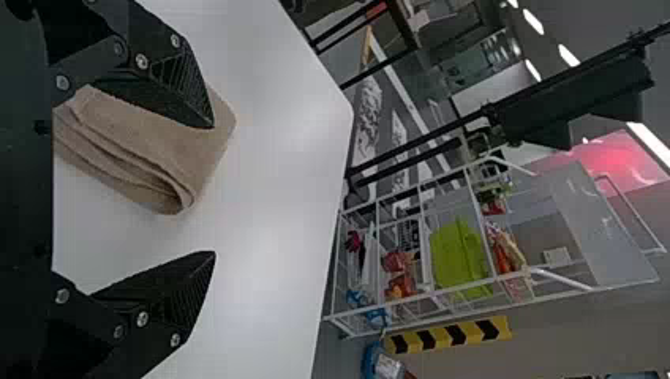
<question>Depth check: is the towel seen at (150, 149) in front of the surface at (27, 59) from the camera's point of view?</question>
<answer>nope</answer>
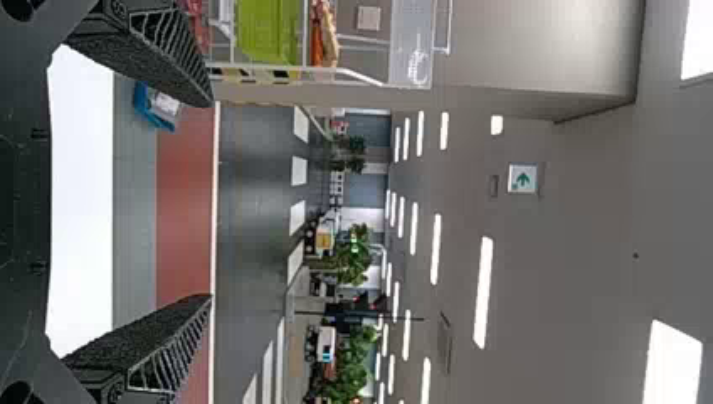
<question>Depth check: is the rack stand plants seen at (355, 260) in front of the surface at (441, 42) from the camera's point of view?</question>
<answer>nope</answer>
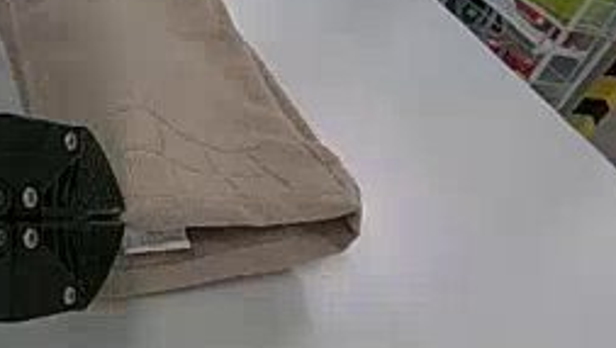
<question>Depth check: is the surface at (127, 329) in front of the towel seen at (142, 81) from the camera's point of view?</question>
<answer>yep</answer>
